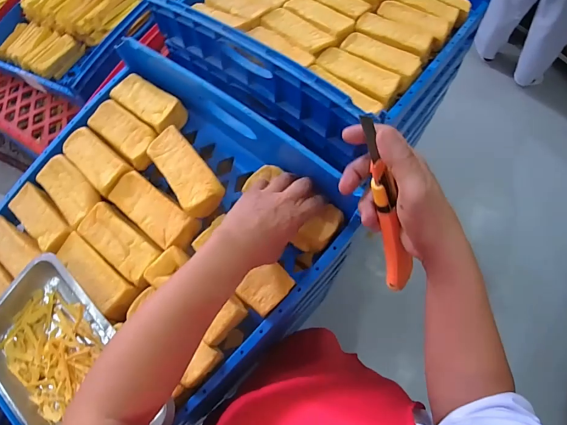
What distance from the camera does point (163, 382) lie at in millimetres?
296

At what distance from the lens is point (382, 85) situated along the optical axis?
555 millimetres

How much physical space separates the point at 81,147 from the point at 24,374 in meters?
0.374

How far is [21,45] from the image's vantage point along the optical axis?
82.3 cm

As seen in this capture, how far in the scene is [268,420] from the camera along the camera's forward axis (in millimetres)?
339

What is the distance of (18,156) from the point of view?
3.921 ft

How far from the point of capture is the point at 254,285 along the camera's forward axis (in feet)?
1.504

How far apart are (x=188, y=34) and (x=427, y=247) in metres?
0.562

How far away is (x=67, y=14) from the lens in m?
0.787

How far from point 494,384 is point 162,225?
46.1cm

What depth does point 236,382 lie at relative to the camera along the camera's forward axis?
24.63 inches

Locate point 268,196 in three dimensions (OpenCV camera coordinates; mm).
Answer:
(-17, -18, 433)

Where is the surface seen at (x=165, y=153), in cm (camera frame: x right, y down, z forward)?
(-16.8, -8.8, 51.9)

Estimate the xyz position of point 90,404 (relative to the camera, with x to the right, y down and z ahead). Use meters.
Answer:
(-0.153, 0.155, 0.243)

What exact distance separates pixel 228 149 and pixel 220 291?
0.953 feet

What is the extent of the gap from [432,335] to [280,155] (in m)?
0.323

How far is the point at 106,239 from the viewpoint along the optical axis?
492 mm
